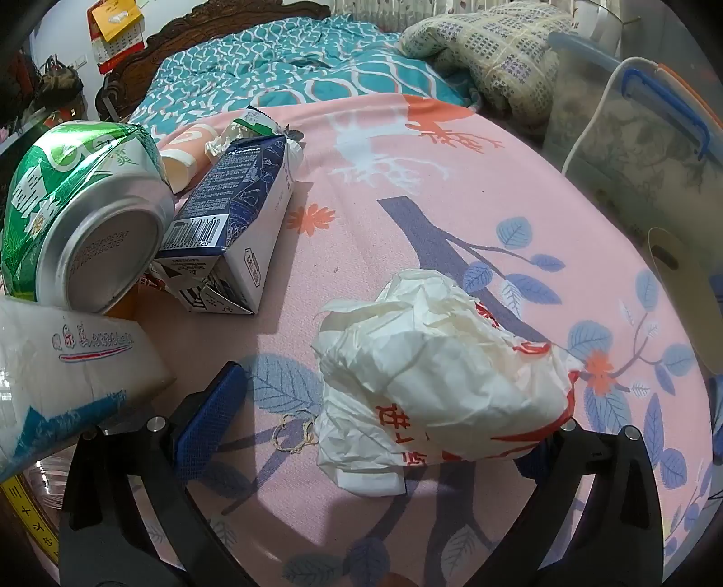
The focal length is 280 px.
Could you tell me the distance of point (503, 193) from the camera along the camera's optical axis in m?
0.201

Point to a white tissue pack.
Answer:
(68, 366)

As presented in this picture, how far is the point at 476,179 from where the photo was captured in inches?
8.40

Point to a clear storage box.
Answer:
[633, 149]

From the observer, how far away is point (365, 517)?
0.257ft

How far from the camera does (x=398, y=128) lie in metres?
0.288

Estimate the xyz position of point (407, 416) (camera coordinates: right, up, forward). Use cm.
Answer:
(1.2, -3.1, 6.4)

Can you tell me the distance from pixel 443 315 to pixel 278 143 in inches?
6.08

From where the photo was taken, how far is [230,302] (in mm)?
122

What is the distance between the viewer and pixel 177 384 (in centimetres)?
10.8

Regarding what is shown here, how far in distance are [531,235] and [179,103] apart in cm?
91.0

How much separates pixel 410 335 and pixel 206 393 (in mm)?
74

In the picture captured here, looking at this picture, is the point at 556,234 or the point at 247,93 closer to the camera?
the point at 556,234

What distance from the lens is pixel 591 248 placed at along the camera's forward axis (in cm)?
16.1

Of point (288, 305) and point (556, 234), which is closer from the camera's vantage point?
point (288, 305)

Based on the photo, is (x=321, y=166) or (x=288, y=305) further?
(x=321, y=166)

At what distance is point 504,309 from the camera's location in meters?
0.132

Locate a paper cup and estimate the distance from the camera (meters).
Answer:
[185, 158], 0.188 meters

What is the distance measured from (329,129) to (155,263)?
26.1cm

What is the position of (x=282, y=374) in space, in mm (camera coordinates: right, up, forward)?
(-34, -37, 114)
